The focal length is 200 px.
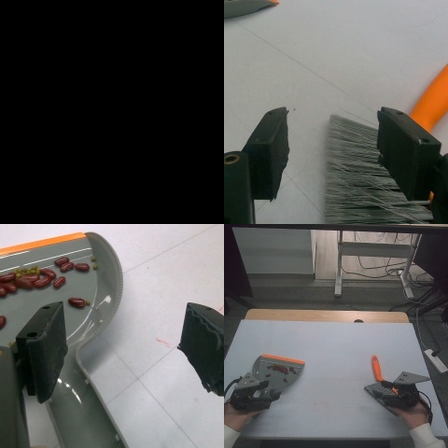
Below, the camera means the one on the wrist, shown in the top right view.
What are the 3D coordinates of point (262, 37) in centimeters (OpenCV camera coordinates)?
(-10.0, -10.1, 26.6)

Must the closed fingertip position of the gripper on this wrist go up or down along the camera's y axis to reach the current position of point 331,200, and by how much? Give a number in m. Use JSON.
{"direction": "down", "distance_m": 0.056}

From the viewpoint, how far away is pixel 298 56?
238 millimetres

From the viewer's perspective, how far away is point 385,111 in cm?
9.7

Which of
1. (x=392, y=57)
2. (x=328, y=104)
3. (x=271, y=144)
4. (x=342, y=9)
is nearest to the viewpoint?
(x=271, y=144)

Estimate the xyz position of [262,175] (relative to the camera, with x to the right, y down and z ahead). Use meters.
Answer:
(-0.026, 0.022, 0.069)

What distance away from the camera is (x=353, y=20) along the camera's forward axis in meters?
0.279

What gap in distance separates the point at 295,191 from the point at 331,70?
0.130 metres

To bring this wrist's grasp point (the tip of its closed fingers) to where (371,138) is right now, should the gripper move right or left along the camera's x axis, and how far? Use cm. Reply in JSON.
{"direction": "right", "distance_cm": 3.2}

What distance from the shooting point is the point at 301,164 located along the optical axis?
0.159m

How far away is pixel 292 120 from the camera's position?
0.184 meters

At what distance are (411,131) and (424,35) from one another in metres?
0.213

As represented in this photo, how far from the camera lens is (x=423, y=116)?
173 millimetres

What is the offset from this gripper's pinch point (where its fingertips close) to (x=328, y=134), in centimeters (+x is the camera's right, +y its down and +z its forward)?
(-0.3, 1.3, 6.1)

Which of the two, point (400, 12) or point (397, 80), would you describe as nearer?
point (397, 80)

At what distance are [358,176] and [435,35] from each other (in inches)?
7.75

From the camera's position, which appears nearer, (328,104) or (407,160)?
(407,160)

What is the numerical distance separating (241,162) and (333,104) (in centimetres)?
13.6

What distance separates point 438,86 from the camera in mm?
188

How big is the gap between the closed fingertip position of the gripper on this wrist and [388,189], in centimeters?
7.0

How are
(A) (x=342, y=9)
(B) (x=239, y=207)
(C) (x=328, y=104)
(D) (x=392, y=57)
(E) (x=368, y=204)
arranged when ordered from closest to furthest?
1. (B) (x=239, y=207)
2. (E) (x=368, y=204)
3. (C) (x=328, y=104)
4. (D) (x=392, y=57)
5. (A) (x=342, y=9)

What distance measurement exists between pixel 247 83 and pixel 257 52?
5.5cm

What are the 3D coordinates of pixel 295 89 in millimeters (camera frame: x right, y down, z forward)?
(-42, -24, 207)

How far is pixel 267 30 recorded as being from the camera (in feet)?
0.909

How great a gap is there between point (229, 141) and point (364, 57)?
0.543ft

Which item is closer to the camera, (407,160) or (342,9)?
(407,160)

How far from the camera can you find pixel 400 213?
0.136 m
